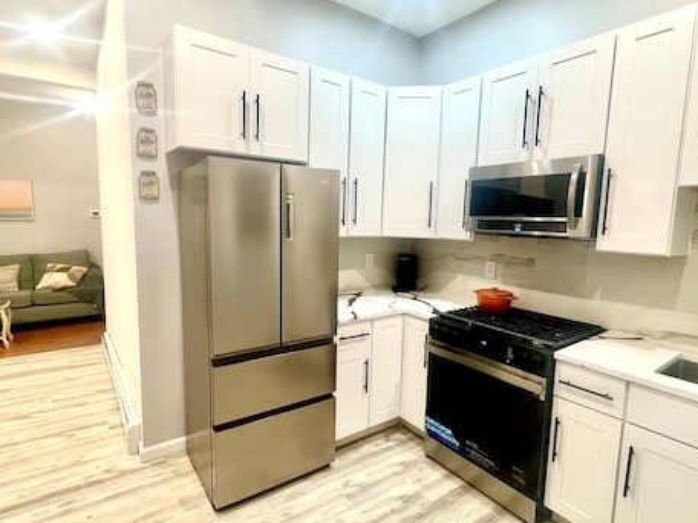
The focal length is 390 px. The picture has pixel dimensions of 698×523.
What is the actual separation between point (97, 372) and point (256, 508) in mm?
2700

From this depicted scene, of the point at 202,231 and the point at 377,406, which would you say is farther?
the point at 377,406

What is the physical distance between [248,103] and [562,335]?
2130 mm

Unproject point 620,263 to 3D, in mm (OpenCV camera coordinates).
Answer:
(1537, 14, 2122)

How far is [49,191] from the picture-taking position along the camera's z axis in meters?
6.04

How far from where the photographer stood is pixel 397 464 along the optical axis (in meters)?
2.45

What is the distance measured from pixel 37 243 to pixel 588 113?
23.4ft

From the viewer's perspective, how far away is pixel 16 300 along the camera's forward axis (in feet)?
17.0

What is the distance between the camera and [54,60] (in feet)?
13.6

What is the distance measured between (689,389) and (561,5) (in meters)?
2.34

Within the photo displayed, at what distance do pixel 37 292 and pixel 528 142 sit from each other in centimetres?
618

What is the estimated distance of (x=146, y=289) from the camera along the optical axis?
2.39 meters

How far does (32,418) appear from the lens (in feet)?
9.93

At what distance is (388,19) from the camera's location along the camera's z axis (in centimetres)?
315

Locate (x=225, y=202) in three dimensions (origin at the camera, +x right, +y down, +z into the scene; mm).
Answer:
(-594, -286, 1929)

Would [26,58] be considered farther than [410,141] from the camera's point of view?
Yes

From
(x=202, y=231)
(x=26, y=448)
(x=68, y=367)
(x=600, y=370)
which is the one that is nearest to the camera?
(x=600, y=370)

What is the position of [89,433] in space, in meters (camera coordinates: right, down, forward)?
(-1.83, 1.22, 2.82)

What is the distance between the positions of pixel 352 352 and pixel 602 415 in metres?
1.39

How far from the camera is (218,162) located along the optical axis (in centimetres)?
190

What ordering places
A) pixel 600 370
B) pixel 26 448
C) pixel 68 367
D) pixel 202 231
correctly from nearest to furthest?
pixel 600 370 → pixel 202 231 → pixel 26 448 → pixel 68 367

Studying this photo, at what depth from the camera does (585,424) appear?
5.70 ft

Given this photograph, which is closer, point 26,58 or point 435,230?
point 435,230
